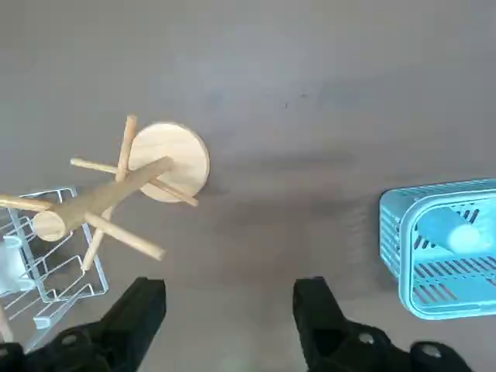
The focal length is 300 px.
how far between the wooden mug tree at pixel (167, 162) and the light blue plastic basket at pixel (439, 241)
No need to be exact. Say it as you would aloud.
five hundred six millimetres

